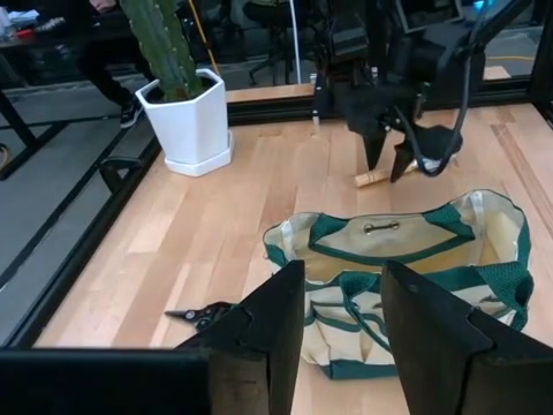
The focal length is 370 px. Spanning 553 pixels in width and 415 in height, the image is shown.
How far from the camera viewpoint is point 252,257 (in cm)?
51.0

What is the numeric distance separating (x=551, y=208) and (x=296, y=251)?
38.2cm

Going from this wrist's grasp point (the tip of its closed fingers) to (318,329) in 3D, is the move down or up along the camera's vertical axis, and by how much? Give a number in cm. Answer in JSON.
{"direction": "down", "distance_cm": 8.4}

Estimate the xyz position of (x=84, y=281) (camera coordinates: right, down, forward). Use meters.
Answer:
(-0.264, 0.103, 0.534)

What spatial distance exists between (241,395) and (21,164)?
336.3 cm

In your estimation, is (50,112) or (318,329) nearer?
(318,329)

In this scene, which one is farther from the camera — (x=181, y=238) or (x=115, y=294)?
(x=181, y=238)

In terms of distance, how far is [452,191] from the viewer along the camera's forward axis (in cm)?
53.4

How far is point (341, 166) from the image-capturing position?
0.629 m

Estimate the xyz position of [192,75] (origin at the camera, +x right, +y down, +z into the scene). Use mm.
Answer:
(-135, -215, 622)

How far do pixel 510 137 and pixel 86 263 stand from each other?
705 millimetres

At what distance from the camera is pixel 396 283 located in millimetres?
88

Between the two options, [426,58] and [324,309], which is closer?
[324,309]

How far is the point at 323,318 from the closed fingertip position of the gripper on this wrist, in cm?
20.7

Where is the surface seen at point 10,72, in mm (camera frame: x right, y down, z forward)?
(-2550, -1305, 3800)

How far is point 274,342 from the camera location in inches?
2.39

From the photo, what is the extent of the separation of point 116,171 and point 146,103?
0.553ft

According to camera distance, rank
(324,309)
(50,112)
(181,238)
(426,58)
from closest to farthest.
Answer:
1. (324,309)
2. (426,58)
3. (181,238)
4. (50,112)

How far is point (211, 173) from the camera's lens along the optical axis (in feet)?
2.241

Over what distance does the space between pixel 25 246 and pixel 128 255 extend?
190.7 cm

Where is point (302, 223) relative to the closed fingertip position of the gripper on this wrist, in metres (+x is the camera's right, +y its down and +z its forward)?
(0.005, -0.006, 0.232)

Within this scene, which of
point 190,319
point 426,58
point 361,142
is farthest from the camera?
point 361,142

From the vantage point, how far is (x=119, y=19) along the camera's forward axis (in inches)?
81.33

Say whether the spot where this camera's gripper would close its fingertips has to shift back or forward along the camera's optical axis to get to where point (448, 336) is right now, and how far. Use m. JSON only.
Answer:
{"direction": "back", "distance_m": 0.045}

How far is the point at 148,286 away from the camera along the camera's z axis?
0.505 meters

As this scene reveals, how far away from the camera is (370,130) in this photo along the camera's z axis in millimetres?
468

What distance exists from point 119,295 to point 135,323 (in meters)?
0.057
